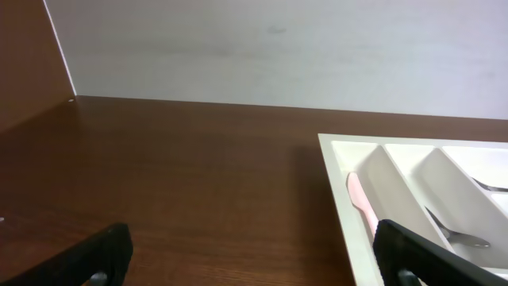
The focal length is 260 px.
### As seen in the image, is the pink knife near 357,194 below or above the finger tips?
In the image, the pink knife near 357,194 is above the finger tips.

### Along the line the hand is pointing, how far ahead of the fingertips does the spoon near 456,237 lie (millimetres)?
Around 151 millimetres to go.

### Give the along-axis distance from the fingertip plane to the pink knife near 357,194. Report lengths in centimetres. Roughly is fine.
Looks like 22 centimetres.

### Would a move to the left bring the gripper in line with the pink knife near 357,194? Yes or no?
no

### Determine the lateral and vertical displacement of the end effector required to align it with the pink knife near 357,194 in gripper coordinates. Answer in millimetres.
The gripper should go 143 millimetres right and 149 millimetres down.

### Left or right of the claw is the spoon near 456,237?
Looks like right.

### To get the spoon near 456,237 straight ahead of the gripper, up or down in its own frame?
In the gripper's frame, pointing straight at the spoon near 456,237 requires the gripper to move down.

